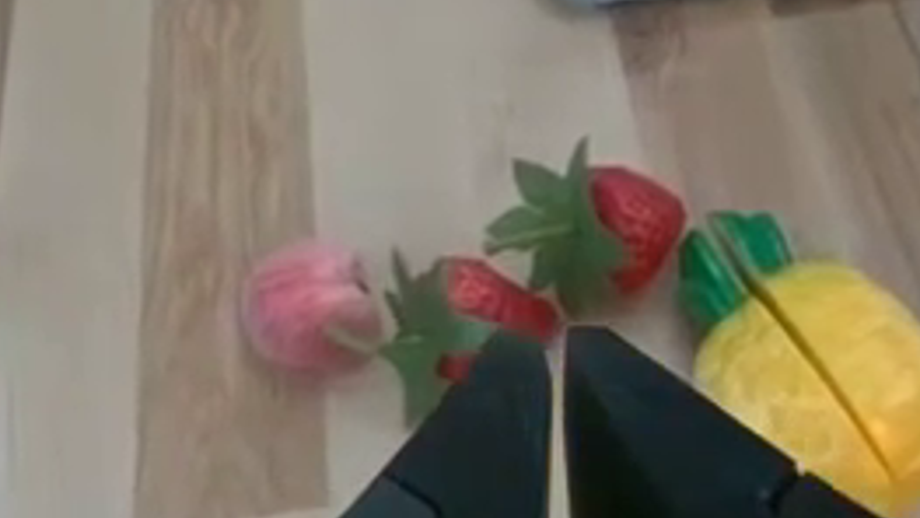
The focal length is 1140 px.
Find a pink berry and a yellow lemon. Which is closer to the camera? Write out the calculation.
Pink berry: at (313, 299), depth ≈ 25.9 cm
Yellow lemon: at (827, 379), depth ≈ 21.5 cm
Compare the depths: 21.5 < 25.9
Answer: yellow lemon
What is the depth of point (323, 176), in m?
0.305
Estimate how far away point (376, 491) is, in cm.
7.2
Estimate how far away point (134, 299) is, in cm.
29.2
